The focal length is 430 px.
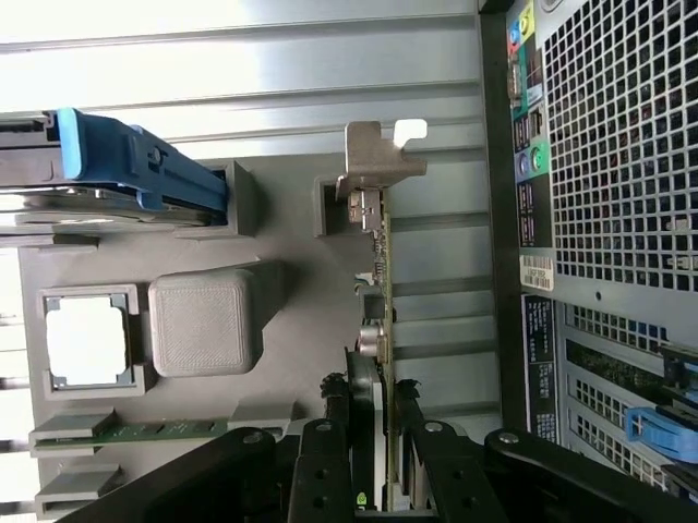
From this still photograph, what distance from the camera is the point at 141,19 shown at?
254mm

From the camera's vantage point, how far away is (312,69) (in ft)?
0.84

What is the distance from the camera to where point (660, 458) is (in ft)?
0.49

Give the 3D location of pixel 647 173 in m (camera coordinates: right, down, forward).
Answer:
(0.103, -0.032, 0.145)

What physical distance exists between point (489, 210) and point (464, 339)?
80mm

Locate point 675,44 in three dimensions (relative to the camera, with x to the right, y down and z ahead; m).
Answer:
(0.099, -0.067, 0.128)

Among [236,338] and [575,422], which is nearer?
[236,338]

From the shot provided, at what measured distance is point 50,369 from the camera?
0.793 ft

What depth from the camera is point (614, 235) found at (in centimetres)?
16.3

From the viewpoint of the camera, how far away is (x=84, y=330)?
0.24 meters

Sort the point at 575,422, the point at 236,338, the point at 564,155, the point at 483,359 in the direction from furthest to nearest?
1. the point at 483,359
2. the point at 575,422
3. the point at 564,155
4. the point at 236,338

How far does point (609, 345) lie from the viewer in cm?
19.4

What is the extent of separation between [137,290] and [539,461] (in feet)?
0.74

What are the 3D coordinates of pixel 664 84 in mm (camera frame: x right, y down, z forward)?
(100, -58, 135)

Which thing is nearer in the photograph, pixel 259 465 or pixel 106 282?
pixel 259 465

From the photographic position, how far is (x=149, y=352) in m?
0.26

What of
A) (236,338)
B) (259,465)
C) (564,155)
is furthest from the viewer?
(564,155)

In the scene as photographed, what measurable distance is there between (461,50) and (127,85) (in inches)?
7.99

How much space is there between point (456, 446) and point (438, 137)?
20.4 cm

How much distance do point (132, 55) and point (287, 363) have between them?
208 mm

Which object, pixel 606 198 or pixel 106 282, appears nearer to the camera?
pixel 606 198

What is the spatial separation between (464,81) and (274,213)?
0.456ft

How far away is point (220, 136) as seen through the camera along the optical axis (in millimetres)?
259
